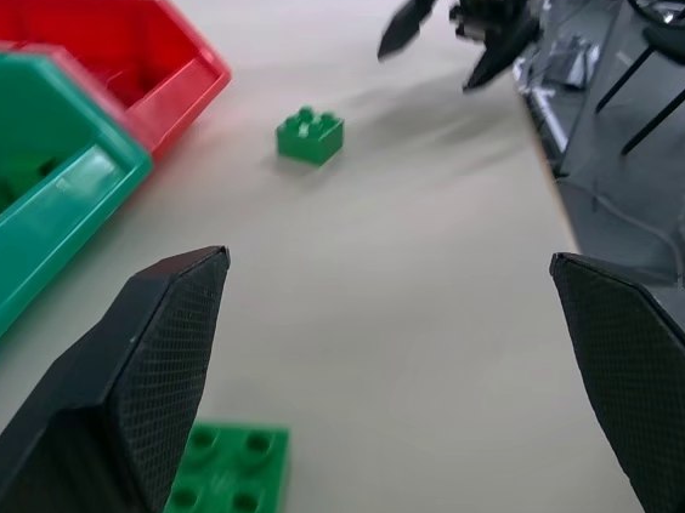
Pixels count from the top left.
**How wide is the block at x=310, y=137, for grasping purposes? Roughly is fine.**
4 cm

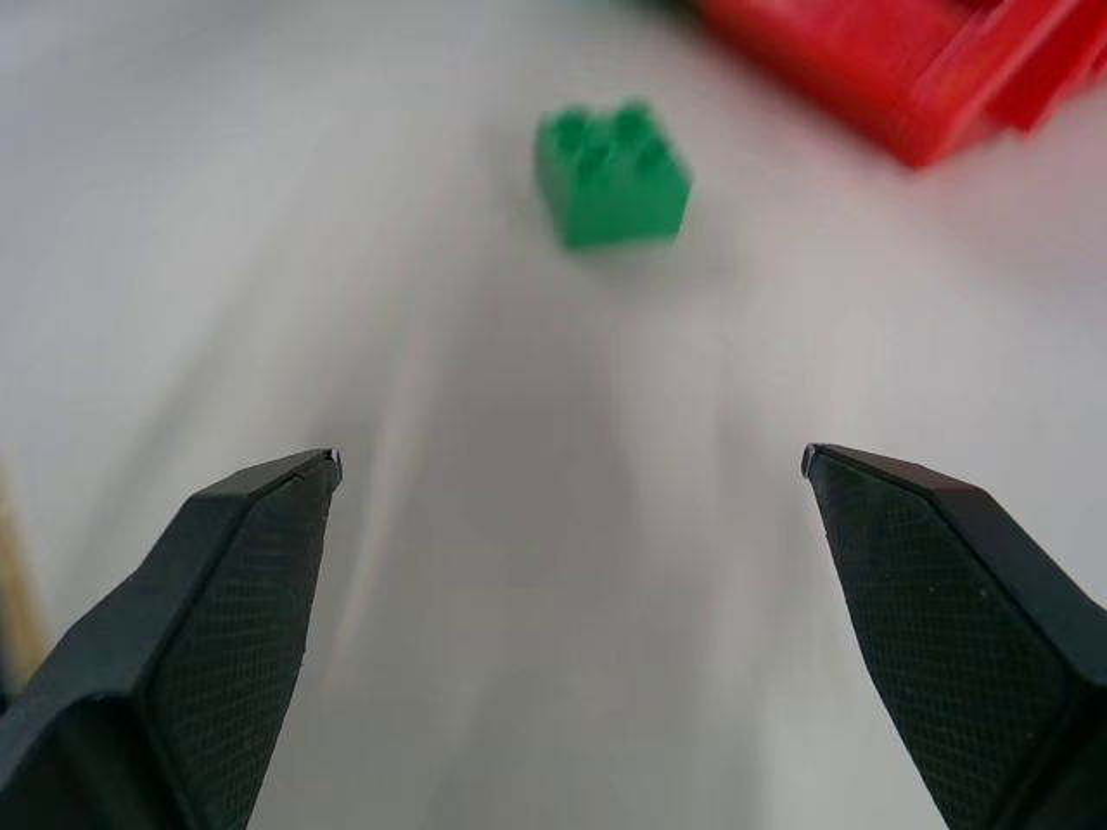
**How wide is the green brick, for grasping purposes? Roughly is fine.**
4 cm

